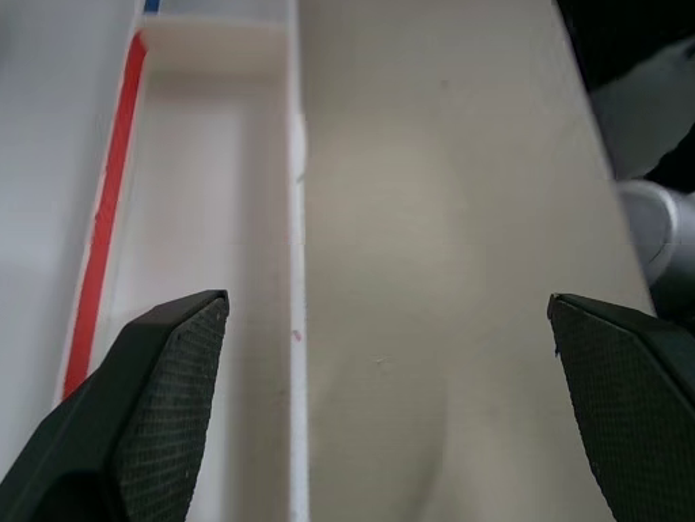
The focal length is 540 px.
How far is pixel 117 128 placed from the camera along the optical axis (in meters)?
0.128

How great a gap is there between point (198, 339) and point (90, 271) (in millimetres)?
43

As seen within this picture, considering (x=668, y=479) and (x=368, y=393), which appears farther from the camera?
(x=368, y=393)

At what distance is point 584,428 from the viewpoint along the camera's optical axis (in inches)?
3.52

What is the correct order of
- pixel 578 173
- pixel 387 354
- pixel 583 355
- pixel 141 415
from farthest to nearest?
pixel 578 173 → pixel 387 354 → pixel 583 355 → pixel 141 415

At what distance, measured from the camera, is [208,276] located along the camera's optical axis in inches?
4.91

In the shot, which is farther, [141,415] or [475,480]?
[475,480]

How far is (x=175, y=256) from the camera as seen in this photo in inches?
4.93

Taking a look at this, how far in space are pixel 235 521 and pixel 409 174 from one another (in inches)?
3.79

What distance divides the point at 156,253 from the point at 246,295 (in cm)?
2.3

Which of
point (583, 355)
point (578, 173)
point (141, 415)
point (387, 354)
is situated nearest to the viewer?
point (141, 415)

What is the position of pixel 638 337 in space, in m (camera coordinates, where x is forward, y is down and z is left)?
(0.073, 0.011, -0.041)

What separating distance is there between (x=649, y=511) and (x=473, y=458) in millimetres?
49

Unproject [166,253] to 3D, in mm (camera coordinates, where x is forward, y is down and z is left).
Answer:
(125, -2, 42)

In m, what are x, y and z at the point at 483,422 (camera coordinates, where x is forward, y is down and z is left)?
(0.118, 0.036, -0.030)

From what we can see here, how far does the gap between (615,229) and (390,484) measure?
10.9 centimetres

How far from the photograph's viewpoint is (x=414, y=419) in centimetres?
11.7

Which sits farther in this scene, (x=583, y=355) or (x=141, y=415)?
(x=583, y=355)

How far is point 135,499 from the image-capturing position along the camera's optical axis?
0.060 meters

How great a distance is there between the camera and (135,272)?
0.122 metres

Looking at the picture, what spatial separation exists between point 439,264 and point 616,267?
6.1 cm

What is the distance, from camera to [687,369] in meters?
0.066

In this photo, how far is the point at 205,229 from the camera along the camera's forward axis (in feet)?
0.423
